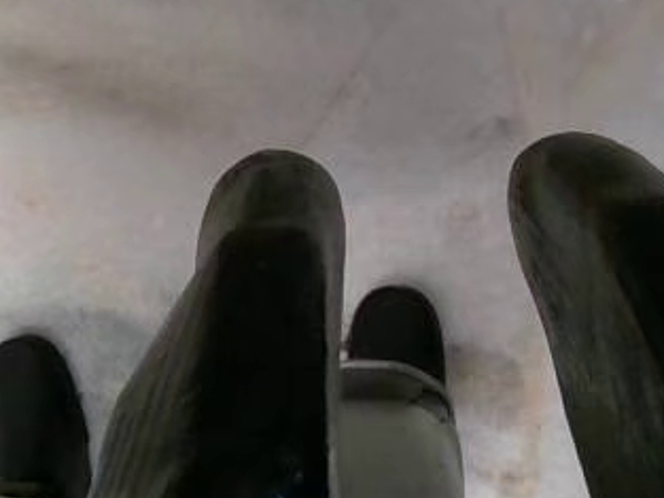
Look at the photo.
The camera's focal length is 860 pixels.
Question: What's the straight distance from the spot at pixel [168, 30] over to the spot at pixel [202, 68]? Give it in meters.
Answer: Approximately 0.042 m.

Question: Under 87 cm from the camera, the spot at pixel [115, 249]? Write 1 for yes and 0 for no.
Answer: 1

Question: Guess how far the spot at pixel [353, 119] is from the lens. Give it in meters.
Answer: That's 0.648 m.

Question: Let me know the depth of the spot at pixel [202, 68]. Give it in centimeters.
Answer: Roughly 66.0 cm from the viewpoint.

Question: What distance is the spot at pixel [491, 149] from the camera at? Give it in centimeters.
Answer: Estimated at 63.8 cm.

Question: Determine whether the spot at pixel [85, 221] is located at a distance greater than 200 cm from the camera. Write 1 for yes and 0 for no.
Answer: 0

